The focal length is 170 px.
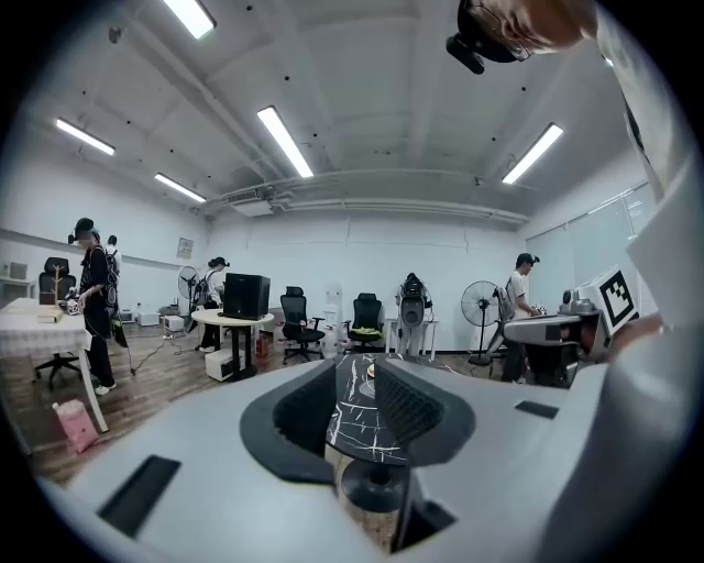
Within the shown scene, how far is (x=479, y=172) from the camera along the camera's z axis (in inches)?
101.53

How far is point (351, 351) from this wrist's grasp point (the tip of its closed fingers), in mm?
2988

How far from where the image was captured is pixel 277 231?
357.4 centimetres

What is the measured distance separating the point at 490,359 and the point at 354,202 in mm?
3716

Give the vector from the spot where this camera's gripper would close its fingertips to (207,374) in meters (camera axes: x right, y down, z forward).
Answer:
(-1.692, 1.042, 1.308)

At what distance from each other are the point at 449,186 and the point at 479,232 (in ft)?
3.712

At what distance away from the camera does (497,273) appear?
2720mm

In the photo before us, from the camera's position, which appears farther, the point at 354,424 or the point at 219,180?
the point at 219,180

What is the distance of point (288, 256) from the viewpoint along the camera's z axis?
3453 mm

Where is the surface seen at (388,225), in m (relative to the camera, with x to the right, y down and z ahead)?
(0.747, -1.105, 3.187)

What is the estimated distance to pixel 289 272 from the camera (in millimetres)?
3408

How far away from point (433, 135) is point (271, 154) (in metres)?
2.877

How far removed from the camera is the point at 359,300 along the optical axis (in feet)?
9.834

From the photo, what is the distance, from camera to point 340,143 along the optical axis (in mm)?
2468

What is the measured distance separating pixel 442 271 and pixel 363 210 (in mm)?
2004

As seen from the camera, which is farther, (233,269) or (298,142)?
(233,269)

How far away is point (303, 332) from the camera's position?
2.444 meters

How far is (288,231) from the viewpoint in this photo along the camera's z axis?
3526 mm

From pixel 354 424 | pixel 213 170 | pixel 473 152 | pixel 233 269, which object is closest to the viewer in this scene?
pixel 354 424

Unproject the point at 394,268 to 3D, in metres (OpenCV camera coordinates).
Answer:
(0.810, -0.230, 3.076)

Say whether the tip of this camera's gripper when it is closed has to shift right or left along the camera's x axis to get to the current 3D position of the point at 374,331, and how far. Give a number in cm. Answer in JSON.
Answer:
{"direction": "right", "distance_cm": 36.9}

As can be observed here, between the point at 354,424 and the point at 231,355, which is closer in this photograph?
the point at 354,424

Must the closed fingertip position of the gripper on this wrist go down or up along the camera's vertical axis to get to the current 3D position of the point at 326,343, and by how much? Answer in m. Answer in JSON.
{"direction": "down", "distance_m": 0.979}

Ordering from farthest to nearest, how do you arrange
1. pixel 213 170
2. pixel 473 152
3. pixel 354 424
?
pixel 213 170
pixel 473 152
pixel 354 424

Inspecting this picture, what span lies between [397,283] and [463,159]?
279.4 centimetres

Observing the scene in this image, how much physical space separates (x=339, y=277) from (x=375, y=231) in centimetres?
117.4

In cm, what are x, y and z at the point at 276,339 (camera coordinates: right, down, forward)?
(-126.2, 98.5, 257.6)
